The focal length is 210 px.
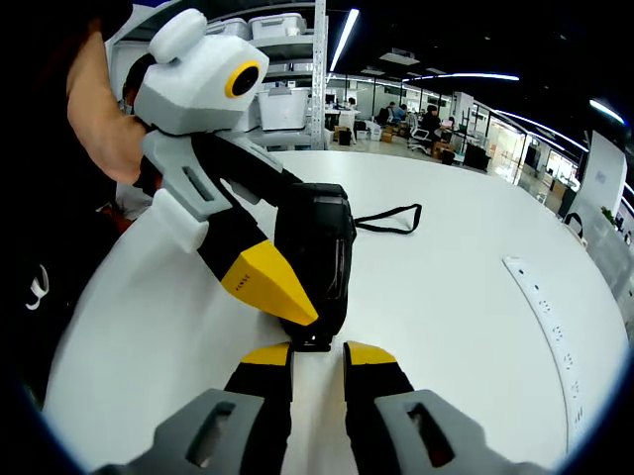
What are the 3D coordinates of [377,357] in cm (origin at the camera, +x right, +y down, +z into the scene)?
(2.7, 5.4, 8.6)

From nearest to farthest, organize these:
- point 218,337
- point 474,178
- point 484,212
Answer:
point 218,337 → point 484,212 → point 474,178

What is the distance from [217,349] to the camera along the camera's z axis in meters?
0.122

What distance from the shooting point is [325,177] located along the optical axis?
0.376 metres

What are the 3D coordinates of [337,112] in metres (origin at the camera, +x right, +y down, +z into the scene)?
(0.314, -2.471, 3.362)

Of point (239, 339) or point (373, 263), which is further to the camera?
point (373, 263)

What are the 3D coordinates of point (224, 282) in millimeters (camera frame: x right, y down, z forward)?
(-46, 18, 91)

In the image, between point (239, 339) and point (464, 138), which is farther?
point (464, 138)

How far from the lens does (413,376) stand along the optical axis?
11.0 cm

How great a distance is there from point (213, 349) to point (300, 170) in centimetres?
36.5

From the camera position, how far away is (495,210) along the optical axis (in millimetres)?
321

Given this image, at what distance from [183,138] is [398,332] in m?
0.194

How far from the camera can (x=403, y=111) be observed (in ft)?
14.756

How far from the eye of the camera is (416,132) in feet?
12.129

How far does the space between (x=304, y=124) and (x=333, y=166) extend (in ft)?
2.913

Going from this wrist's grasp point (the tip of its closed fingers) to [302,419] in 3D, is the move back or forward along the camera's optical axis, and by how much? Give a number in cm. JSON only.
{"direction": "back", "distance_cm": 3.5}

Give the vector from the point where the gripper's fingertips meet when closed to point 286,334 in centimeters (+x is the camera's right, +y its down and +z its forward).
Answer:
(-2.8, 0.3, 1.2)

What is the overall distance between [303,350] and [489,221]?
1.197 feet

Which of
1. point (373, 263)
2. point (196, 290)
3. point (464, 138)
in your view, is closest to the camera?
point (196, 290)

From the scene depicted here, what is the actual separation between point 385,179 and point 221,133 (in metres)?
0.327

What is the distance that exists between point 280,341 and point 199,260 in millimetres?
126

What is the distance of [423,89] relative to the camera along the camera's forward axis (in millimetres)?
4278

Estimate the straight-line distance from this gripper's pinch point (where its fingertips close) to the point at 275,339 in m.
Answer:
0.037

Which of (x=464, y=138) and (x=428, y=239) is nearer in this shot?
(x=428, y=239)

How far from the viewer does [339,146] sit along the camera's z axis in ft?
12.174

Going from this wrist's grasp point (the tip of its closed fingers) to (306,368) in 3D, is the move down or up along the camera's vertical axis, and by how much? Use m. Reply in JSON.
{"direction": "down", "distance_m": 0.019}

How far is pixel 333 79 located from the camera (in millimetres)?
4588
